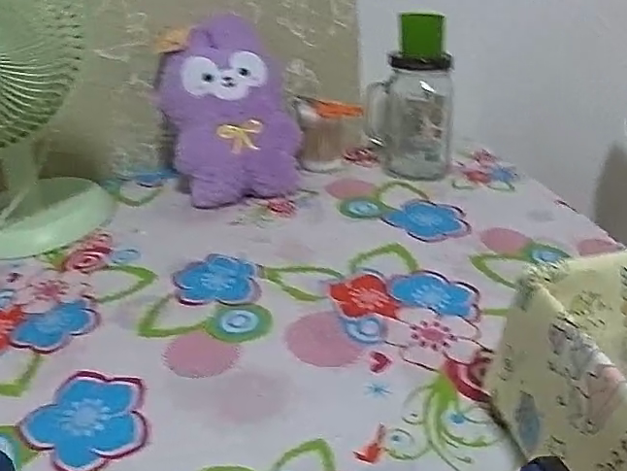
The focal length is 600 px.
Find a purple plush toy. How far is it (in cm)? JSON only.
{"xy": [218, 90], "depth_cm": 61.1}
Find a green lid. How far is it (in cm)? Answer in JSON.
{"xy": [418, 29], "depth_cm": 59.1}
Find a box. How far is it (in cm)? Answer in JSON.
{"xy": [558, 392], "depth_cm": 25.8}
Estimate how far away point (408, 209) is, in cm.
59.6
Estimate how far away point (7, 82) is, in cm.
45.1
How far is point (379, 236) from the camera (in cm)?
54.9
